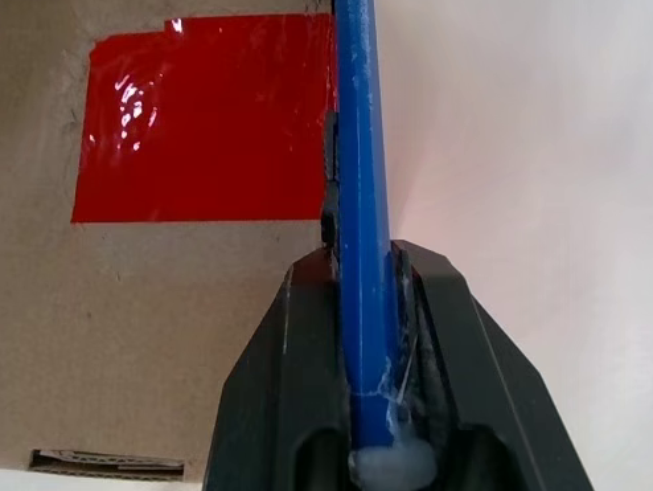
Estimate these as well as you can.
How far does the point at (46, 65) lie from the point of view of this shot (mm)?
Its depth is about 119 mm.

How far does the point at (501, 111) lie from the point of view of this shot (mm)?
Its depth is about 177 mm.

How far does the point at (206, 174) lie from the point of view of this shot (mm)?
Its depth is about 110 mm.

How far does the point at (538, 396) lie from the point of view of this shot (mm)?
Its depth is about 63 mm.

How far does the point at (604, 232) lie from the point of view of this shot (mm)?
Its depth is about 170 mm.

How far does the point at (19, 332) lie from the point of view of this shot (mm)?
Its depth is about 110 mm.

